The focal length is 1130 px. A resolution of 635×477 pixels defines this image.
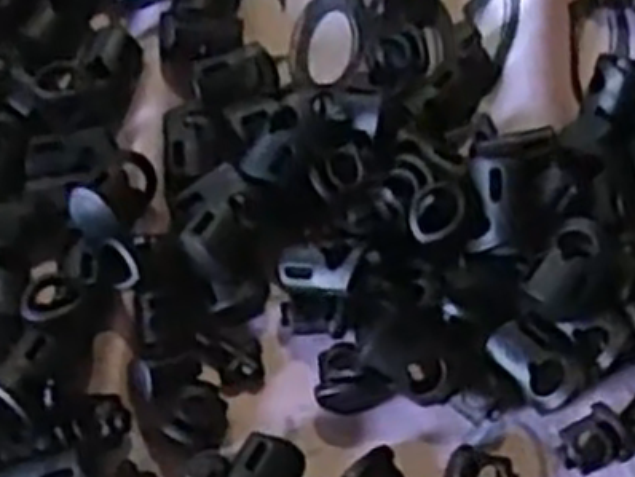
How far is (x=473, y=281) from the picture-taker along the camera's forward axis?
0.791 ft

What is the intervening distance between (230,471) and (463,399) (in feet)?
0.166

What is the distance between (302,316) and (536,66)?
8.8cm

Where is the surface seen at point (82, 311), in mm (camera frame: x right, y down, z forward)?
(-49, 15, 233)

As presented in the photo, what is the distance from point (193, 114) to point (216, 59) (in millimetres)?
14

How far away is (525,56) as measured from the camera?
0.276 m

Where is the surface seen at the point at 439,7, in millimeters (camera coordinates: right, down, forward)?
(31, -58, 291)

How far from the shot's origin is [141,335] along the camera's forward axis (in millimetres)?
235

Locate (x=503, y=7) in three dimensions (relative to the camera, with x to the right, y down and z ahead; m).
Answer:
(0.046, -0.057, 0.285)

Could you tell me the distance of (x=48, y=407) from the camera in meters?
0.219

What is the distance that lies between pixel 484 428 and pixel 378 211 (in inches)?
2.01

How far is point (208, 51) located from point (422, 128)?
0.176 feet

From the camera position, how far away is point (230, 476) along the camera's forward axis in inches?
8.54

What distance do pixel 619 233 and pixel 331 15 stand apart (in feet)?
0.297

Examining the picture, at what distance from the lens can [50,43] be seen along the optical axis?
27.2 cm

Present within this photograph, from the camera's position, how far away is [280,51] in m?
0.281

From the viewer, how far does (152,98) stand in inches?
10.53

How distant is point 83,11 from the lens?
280 millimetres
